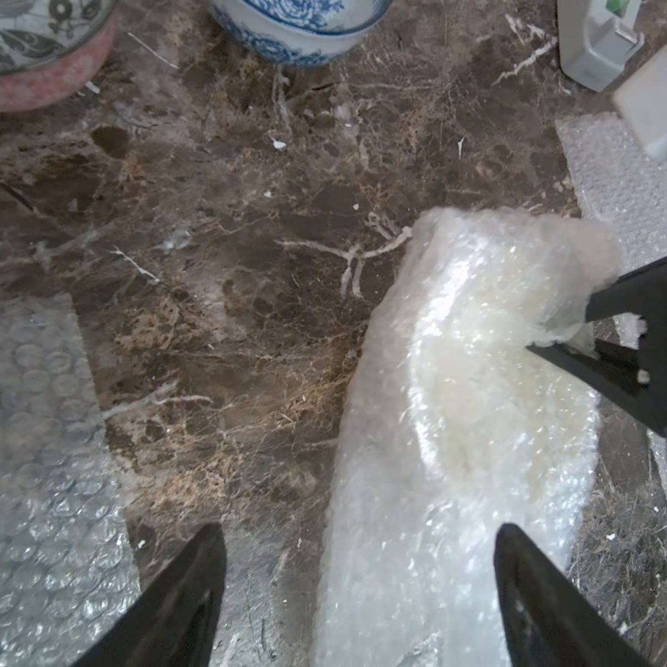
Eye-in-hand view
Q1. Give me the side offset to the blue-patterned bowl @ (303, 33), measured from the fingertips.
A1. Taken left-right from the claw, the blue-patterned bowl @ (303, 33) is located 26 millimeters to the left.

Q2. My hand camera: how far up or down to the blue-patterned bowl @ (303, 33) from my aim?
A2. Looking through the wrist camera, the vertical separation between the gripper's forward line and the blue-patterned bowl @ (303, 33) is 127 millimeters up.

Q3. How far forward along the gripper's pointing direction does the blue-patterned bowl @ (303, 33) sit relative to the gripper's fingertips?
A3. Along where the gripper points, the separation between its tips and the blue-patterned bowl @ (303, 33) is 154 millimeters.

